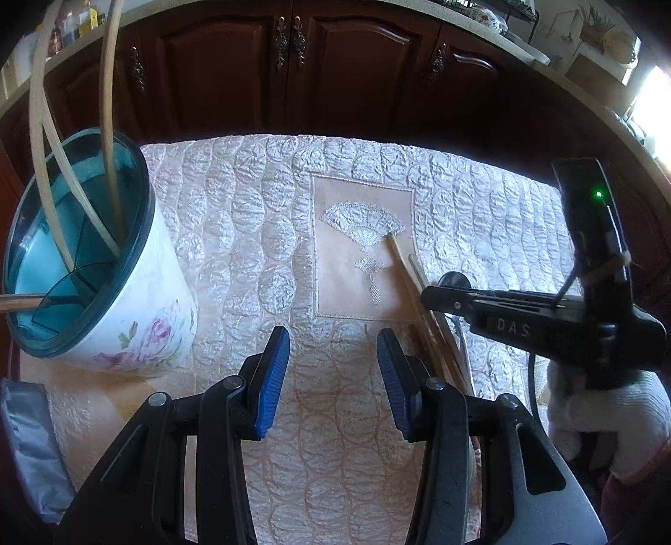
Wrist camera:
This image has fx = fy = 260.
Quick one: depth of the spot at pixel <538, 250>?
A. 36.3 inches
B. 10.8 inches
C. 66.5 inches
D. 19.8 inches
B
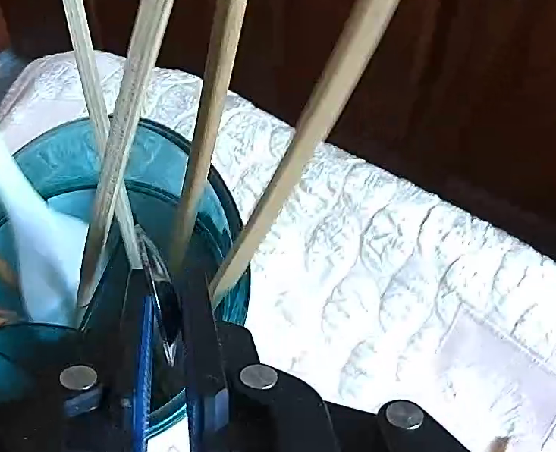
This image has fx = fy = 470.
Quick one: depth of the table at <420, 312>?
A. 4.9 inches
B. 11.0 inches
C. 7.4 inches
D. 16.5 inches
B
